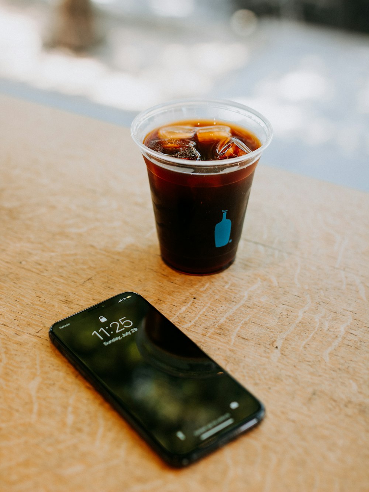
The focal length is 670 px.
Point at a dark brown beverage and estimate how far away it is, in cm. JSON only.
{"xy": [200, 192], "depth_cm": 44.1}
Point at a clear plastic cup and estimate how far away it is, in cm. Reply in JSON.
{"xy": [200, 186], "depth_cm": 43.8}
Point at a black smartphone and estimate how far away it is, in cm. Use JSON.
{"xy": [156, 378], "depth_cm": 40.5}
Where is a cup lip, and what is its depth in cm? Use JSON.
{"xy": [202, 163], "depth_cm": 42.1}
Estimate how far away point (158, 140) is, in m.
0.469
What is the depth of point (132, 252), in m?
0.508
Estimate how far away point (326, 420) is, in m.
0.395
